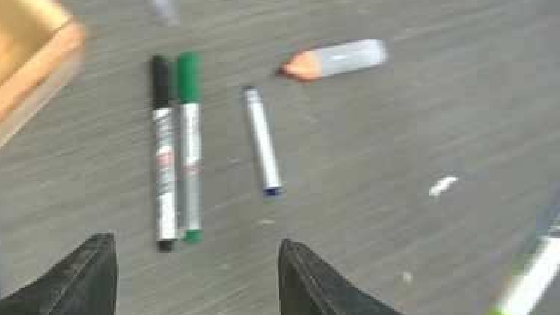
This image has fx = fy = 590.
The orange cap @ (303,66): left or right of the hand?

right

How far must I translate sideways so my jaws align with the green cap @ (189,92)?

0.9 cm to the left, more or less.

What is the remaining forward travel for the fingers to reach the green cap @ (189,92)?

23.6 cm from the fingertips.

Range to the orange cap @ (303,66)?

About 45.9 cm.

